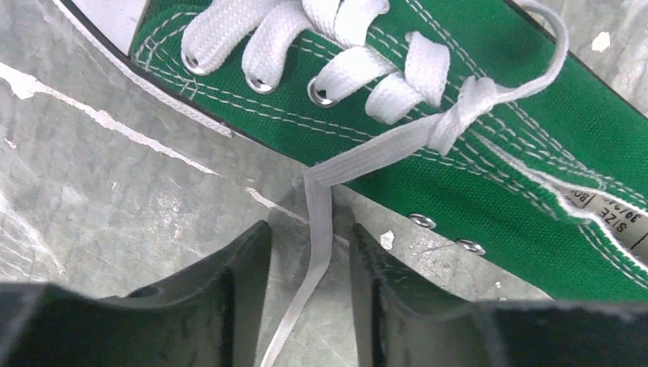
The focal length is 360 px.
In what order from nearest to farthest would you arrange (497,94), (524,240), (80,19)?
(497,94), (524,240), (80,19)

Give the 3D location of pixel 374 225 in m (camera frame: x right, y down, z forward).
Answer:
(0.021, 0.018, 0.151)

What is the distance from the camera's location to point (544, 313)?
3.3 centimetres

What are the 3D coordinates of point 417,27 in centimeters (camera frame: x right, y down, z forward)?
(2.5, -4.1, 9.4)

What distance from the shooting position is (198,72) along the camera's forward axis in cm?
9.9

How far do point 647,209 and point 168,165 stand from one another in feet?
0.524

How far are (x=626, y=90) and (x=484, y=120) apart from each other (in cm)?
9.8

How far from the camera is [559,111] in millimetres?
93

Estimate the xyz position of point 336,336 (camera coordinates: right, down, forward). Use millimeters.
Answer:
(6, 70, 162)

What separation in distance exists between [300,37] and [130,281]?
0.134 m

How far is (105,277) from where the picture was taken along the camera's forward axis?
15.9cm

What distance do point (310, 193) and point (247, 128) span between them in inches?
1.88

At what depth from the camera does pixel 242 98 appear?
103 millimetres

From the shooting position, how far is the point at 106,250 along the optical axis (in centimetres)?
15.6

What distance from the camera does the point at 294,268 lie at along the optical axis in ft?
0.511

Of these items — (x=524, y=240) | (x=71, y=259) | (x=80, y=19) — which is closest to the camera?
(x=524, y=240)

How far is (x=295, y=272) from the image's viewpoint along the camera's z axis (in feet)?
0.512

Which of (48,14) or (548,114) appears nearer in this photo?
(548,114)

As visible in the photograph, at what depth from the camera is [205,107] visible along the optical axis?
11.1cm

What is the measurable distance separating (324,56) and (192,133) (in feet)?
0.257

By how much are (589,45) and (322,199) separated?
119mm

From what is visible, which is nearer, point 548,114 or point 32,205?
point 548,114

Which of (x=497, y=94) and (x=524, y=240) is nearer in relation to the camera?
(x=497, y=94)
